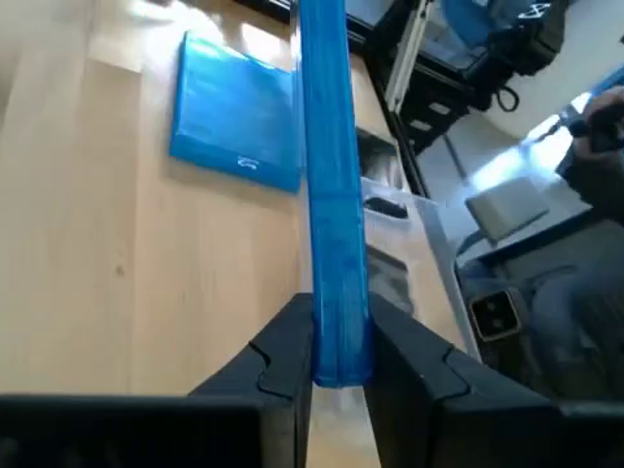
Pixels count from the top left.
1. Say whether pixel (59, 107) sits closer to the lens than pixel (17, 324) does. Write 1 for yes and 0 for no.
0
2. From this vantage point, how far off is pixel (290, 268)? [cm]
36.5 cm, roughly.
3. Which of pixel (588, 369) and pixel (69, 133) is the camera farther from?
That's pixel (588, 369).
